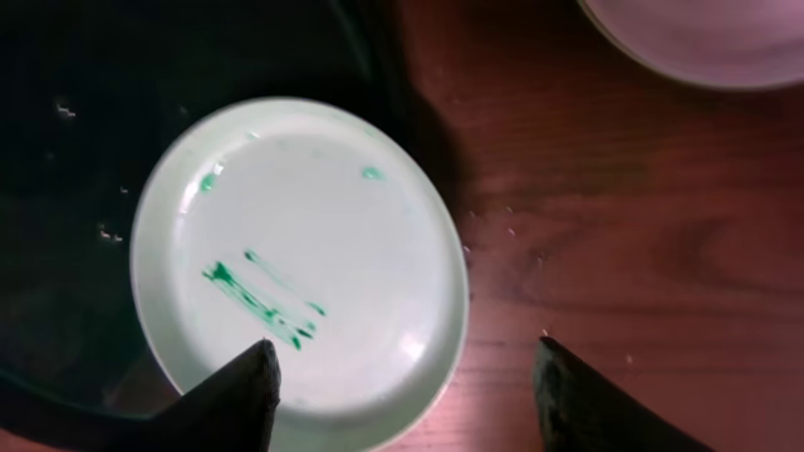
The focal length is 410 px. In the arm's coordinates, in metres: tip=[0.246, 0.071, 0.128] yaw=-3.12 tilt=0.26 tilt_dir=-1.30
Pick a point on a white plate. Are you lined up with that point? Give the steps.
White plate: at (297, 245)
Where the gripper would land: (414, 255)
Gap right in the picture ≈ -0.063 m
Gap up in the picture ≈ 0.002 m
Picture right, in the arm's axes = (cos(yaw), sin(yaw)) = (cos(-3.12), sin(-3.12)) = (-1.000, -0.022)
Picture up, in the arm's axes = (-sin(yaw), cos(yaw)) = (0.022, -1.000)
Move = gap right × picture right + gap up × picture up = -0.063 × (-1.000, -0.022) + 0.002 × (0.022, -1.000) = (0.063, -0.001) m
Target = tip + move = (0.246, 0.071) + (0.063, -0.001) = (0.309, 0.070) m
Length of the move = √(0.063² + (-0.001)²) = 0.063 m
Lined up (within 0.02 m)? 0.063 ≥ 0.02, so no
